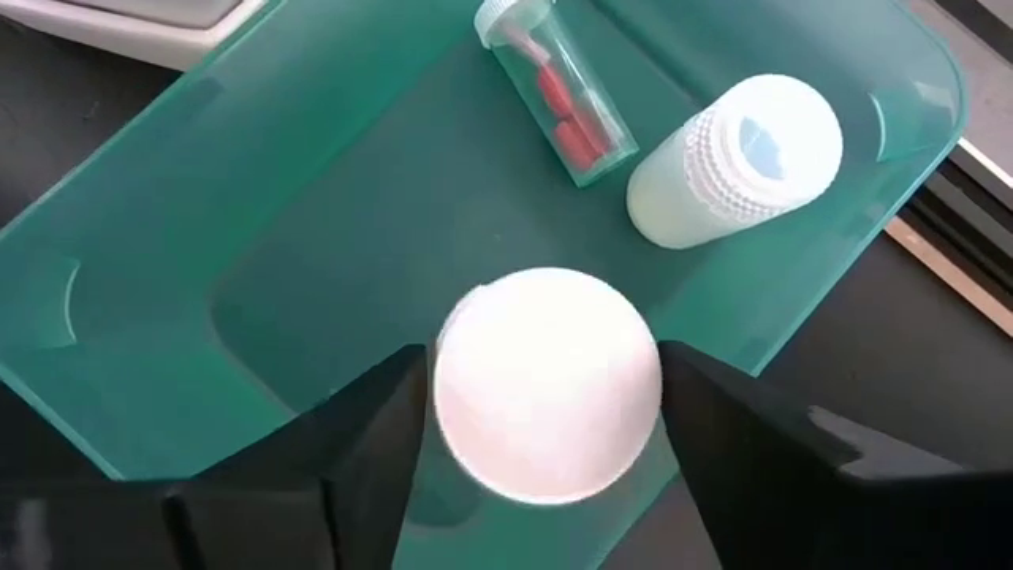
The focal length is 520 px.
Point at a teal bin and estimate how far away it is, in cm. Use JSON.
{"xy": [333, 182], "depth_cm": 16.3}
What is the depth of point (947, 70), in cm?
11.1
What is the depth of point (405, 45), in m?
0.147
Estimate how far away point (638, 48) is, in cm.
17.4
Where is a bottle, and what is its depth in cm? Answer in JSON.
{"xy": [747, 163], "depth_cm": 11.5}
